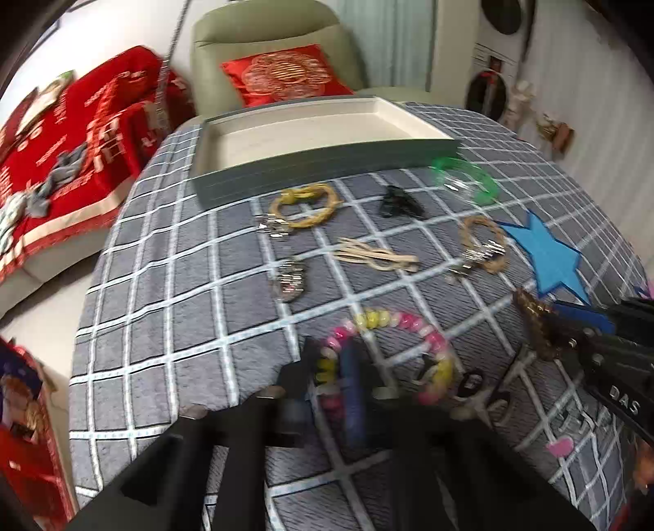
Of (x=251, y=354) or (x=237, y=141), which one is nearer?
(x=251, y=354)

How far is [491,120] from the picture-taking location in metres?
0.447

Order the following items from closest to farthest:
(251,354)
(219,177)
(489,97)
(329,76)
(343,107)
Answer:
(251,354) < (219,177) < (343,107) < (329,76) < (489,97)

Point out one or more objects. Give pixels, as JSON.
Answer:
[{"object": "pink-yellow bead bracelet", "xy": [393, 355]}]

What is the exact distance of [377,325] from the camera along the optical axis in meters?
0.139

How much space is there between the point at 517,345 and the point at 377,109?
41.7 cm

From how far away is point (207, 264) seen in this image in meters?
0.168

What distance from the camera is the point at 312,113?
13.54 inches

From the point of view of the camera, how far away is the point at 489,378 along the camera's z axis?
0.116 meters

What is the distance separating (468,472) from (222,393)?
0.118 metres

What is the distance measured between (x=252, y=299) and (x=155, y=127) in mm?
879

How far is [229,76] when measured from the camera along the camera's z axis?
2.230 feet

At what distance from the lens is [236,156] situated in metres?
0.262

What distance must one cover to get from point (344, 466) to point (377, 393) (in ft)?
0.167

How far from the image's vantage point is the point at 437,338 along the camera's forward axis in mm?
133

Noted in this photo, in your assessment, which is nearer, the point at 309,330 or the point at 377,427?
the point at 377,427

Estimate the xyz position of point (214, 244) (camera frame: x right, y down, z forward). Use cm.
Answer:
(-8.9, -2.7, 17.9)

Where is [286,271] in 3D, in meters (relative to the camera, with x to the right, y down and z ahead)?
(-0.028, -0.005, 0.161)
